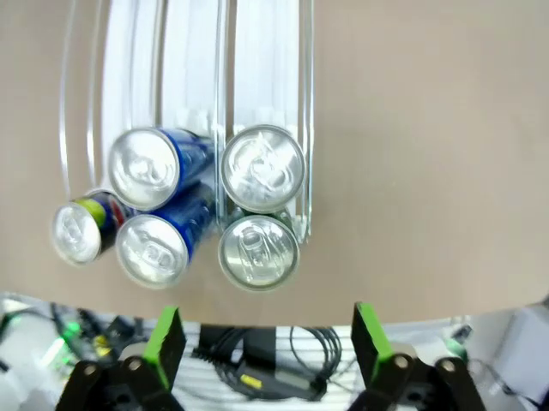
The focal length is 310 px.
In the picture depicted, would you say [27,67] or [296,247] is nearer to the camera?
[296,247]

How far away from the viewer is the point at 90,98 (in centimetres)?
30.0

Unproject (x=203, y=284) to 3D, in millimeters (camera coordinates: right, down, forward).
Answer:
(-84, 84, 356)

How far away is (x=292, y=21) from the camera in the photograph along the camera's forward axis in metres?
0.280

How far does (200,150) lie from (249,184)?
80 mm

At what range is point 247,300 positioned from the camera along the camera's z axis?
1.183ft

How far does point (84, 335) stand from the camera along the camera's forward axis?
0.520 metres

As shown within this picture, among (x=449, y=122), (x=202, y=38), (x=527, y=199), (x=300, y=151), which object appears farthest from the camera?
(x=527, y=199)

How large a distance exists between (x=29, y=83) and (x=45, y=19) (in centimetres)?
9.0

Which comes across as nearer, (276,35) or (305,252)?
(276,35)

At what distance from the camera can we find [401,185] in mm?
328

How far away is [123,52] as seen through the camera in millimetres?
282

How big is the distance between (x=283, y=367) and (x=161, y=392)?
527mm

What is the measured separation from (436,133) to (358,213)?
13.0cm

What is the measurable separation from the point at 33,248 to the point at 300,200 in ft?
1.226

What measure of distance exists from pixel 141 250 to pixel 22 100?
0.318m

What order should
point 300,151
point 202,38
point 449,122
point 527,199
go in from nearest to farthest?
1. point 300,151
2. point 202,38
3. point 449,122
4. point 527,199

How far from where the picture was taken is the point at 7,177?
32.1cm

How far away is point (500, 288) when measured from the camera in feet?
1.197

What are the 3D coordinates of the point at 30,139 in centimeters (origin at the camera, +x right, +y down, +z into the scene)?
(-31.8, -9.6, 30.9)

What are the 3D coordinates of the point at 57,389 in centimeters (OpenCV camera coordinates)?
(-47.5, 38.4, 48.1)

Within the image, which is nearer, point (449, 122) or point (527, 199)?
point (449, 122)

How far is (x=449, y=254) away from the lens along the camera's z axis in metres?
0.350
